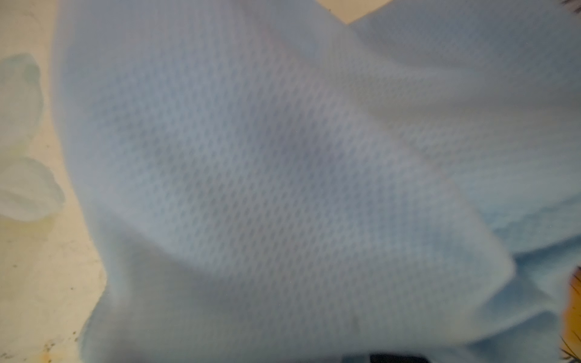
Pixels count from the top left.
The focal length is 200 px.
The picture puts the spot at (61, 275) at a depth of eleven centimetres.
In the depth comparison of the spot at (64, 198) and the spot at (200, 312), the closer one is the spot at (200, 312).
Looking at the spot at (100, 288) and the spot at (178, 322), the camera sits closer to the spot at (178, 322).
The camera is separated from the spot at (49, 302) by eleven centimetres.
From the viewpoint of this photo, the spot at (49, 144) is eleven centimetres away.
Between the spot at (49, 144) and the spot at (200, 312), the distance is twelve centimetres.
